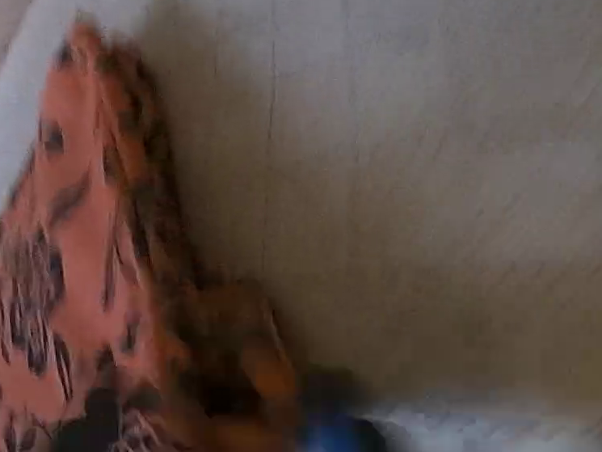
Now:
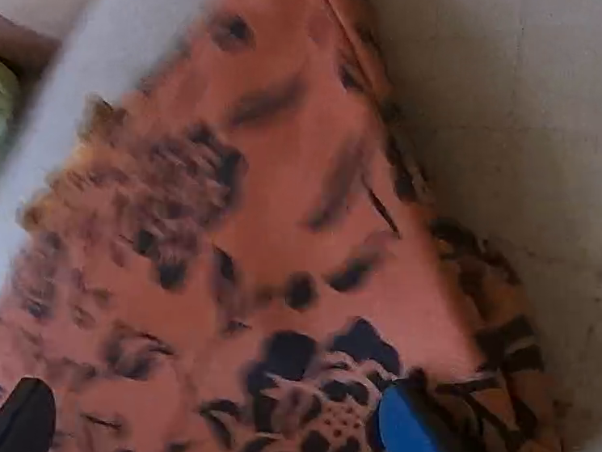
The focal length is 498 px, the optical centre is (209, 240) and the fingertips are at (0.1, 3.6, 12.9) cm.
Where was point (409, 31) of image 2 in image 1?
[190, 104]
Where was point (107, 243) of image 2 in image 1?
out of view
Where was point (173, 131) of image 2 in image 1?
[26, 235]
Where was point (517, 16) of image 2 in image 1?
[272, 65]
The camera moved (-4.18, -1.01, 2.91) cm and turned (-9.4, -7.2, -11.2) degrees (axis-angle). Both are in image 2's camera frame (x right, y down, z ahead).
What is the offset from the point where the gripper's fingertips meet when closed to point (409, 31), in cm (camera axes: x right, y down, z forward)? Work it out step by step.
Same point in image 1: (190, 104)
Lens distortion: too large to triangulate
Depth: about 16.3 cm
Right of the camera: about 7.4 cm
Down from the camera: about -7.8 cm
Offset = (right, down, depth) - fingertips = (7.4, -7.8, 16.3) - (0.1, 3.6, 12.9) = (7.3, -11.4, 3.4) cm
Would closing now pinch that exact spot? no
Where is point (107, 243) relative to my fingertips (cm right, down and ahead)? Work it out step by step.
Same point in image 1: out of view, so can't triangulate
Depth: about 28.5 cm
Right of the camera = (x - centre x) * depth / focal length = (107 - 209) * 28.5 / 498 = -5.8 cm
Down from the camera = (y - centre y) * depth / focal length = (243 - 240) * 28.5 / 498 = 0.2 cm
Offset = (right, down, depth) - fingertips = (-5.8, 0.2, 28.5) - (0.1, 3.6, 12.9) = (-5.9, -3.4, 15.6) cm
Would closing now pinch that exact spot? no
